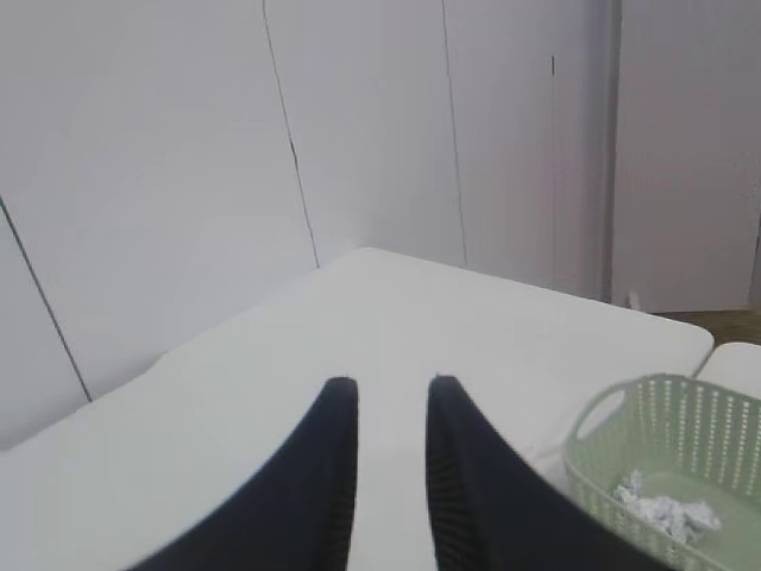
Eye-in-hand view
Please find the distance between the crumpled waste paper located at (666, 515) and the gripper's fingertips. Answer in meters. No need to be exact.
0.37 meters
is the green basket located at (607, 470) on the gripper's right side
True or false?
true
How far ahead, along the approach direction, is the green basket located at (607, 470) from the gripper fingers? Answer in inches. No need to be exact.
11 inches
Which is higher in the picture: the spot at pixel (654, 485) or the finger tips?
the finger tips
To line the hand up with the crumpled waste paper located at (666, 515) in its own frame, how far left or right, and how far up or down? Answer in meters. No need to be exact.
right 0.19 meters, down 0.23 meters
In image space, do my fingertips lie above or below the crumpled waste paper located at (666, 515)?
above
